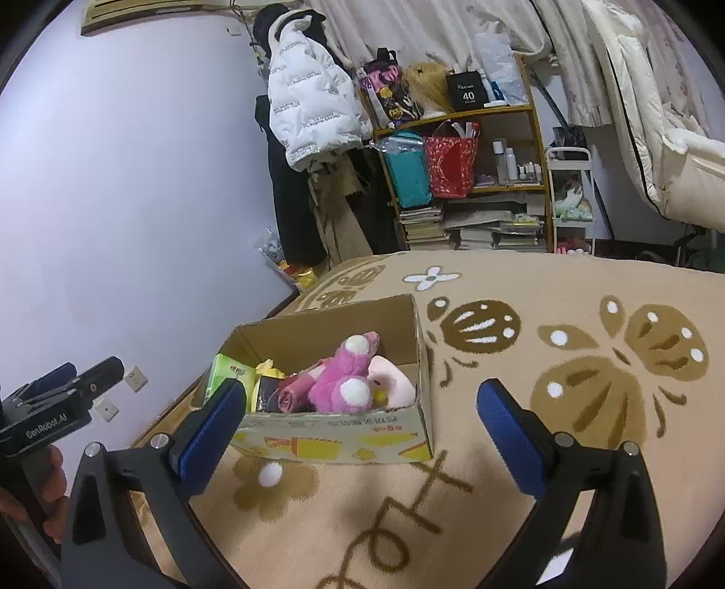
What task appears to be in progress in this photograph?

Handling items in a box

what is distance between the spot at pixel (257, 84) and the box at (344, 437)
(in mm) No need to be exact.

1695 mm

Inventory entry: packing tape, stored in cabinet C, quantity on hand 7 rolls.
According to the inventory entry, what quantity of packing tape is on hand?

The quantity of packing tape on hand is 7 rolls.

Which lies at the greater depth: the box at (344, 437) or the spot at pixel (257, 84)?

The spot at pixel (257, 84)

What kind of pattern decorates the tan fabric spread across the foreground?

Flowers and butterfly-like shapes

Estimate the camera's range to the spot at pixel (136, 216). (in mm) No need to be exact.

817 mm

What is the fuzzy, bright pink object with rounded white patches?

It appears to be a plush toy.

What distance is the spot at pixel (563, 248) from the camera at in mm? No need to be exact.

946 mm

